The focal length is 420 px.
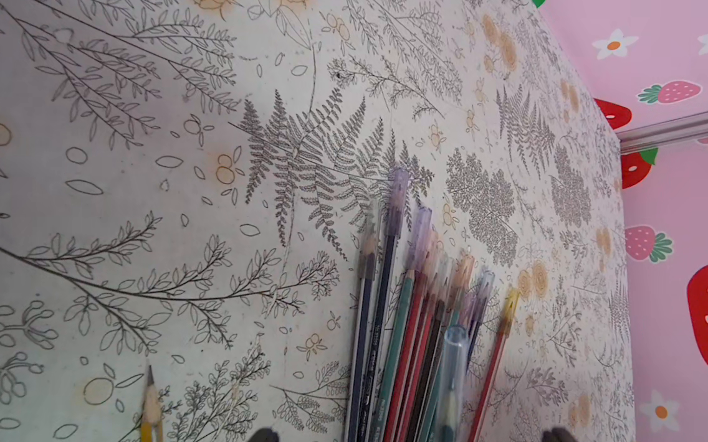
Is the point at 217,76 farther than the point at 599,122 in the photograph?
No

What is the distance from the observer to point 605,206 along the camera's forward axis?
2.045 feet

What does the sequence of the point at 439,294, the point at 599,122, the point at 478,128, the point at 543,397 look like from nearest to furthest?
the point at 439,294, the point at 478,128, the point at 543,397, the point at 599,122

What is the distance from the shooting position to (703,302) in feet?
2.048

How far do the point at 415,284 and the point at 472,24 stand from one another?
253 millimetres

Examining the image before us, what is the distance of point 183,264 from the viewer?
0.192 meters

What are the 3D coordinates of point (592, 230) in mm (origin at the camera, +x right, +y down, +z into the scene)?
(351, 13, 568)

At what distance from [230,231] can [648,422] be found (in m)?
0.770

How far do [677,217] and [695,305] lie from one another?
149mm

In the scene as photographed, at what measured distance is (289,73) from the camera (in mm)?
238

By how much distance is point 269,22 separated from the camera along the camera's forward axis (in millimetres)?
233

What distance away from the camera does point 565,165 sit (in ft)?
1.711

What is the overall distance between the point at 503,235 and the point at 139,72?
0.311m

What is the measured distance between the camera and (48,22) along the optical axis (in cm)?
17.0

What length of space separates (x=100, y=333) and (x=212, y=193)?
0.066m

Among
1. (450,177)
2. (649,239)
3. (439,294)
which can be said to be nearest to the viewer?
(439,294)

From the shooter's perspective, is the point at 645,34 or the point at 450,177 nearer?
the point at 450,177

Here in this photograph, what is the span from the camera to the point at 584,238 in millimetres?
543

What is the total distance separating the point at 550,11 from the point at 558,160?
0.210 meters

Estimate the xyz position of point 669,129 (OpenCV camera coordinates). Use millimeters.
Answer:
(596, -161, 703)

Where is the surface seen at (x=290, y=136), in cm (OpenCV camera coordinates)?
(-3.3, -4.3, 23.4)

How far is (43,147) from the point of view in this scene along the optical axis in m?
0.166

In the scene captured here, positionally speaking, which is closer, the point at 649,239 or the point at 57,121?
the point at 57,121
